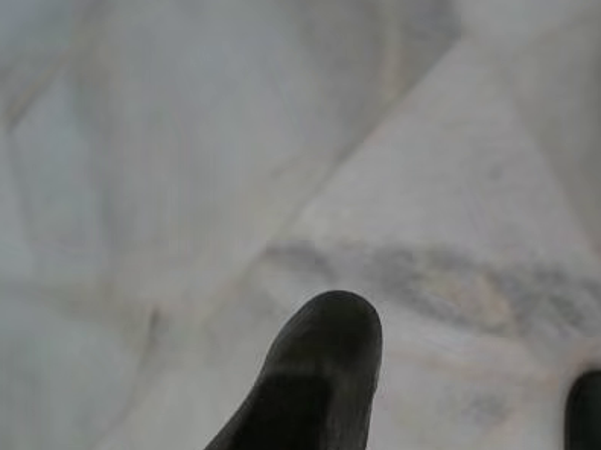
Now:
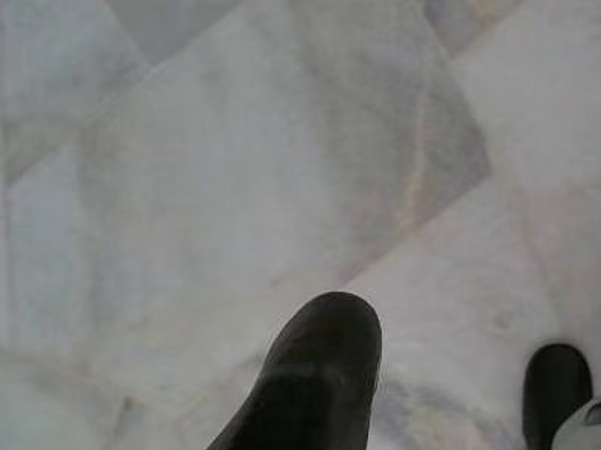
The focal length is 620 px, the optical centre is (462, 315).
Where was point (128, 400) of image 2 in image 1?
[154, 314]
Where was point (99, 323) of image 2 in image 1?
[116, 244]
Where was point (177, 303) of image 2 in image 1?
[185, 212]
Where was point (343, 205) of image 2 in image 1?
[327, 90]
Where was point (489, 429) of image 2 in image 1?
[500, 280]
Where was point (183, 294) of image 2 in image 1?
[189, 203]
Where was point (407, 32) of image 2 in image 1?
out of view
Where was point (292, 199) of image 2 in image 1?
[278, 93]
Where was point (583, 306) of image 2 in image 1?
[573, 145]
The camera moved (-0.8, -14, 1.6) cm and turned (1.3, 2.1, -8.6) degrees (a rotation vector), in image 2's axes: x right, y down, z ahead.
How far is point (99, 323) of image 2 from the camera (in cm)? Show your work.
In image 1: (116, 244)
Lens distortion: small
With the camera's turn undone = (116, 244) rotated by (-1.3, -2.1, 8.6) degrees = (101, 203)
Shift in y = 203 - 323 = -120 px
Pixels from centre = 203 - 315 = -112 px
Depth = (focal length × move down - pixels from centre × move ahead) / shift = (620 × (-14) - (-112) × 1.6) / (-120) = (-8680 - (-179.2)) / (-120) = -8500.8 / (-120) = 70.8 cm
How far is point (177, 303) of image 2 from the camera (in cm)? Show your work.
In image 1: (185, 212)
Lens distortion: small
With the camera's turn undone = (185, 212) rotated by (-1.3, -2.1, 8.6) degrees = (176, 182)
Shift in y = 182 - 303 = -121 px
Pixels from centre = 182 - 315 = -133 px
Depth = (focal length × move down - pixels from centre × move ahead) / shift = (620 × (-14) - (-133) × 1.6) / (-121) = (-8680 - (-212.8)) / (-121) = -8467.2 / (-121) = 70.0 cm
